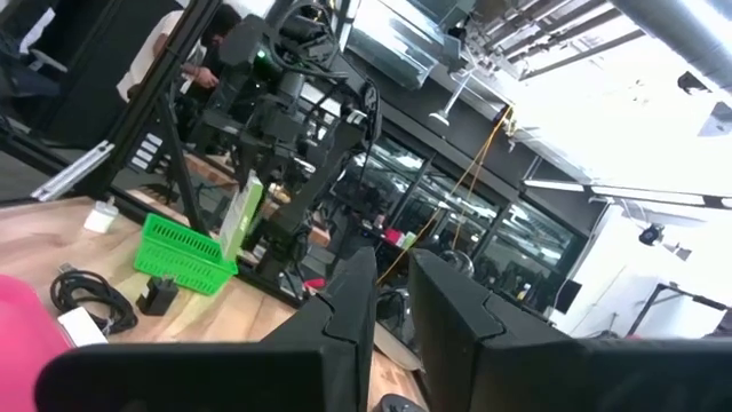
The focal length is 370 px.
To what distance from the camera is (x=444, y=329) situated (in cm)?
7.4

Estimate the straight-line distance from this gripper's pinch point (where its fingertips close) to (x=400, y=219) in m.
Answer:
4.210

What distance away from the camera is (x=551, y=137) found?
4.176 m

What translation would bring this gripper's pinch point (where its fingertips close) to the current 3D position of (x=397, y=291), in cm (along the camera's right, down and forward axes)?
(3.4, 9.8, 38.4)

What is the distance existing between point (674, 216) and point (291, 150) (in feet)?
15.875

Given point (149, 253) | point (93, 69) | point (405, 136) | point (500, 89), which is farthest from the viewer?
point (405, 136)

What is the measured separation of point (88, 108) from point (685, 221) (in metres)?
5.863

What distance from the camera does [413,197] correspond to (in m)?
4.305

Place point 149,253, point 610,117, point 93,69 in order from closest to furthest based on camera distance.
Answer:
point 149,253
point 93,69
point 610,117

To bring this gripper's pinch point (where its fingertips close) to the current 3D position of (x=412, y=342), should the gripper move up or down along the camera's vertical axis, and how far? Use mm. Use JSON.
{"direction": "down", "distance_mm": 146}

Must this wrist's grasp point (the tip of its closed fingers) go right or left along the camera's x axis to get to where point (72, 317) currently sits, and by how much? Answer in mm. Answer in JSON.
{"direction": "left", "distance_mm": 208}

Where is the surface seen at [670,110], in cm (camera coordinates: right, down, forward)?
(248.0, -74.6, 297.9)

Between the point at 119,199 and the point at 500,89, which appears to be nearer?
the point at 119,199

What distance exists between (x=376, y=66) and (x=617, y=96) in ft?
7.971

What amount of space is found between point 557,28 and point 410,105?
5.785 feet

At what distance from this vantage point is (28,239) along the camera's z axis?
464 millimetres

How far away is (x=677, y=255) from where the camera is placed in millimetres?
3931

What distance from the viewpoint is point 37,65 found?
3.021 metres

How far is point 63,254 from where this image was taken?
47.8cm

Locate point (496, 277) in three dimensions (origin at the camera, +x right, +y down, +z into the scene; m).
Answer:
(1.553, 0.870, 4.345)

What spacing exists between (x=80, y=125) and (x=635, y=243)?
18.290ft

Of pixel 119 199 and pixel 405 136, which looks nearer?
pixel 119 199

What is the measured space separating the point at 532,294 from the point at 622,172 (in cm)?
164.8

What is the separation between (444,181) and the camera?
433.4 centimetres

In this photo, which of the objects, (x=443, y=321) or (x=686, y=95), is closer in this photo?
(x=443, y=321)

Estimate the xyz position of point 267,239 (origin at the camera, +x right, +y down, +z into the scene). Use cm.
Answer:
(-19.5, 7.4, 75.1)

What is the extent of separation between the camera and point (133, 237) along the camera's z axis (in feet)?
2.079
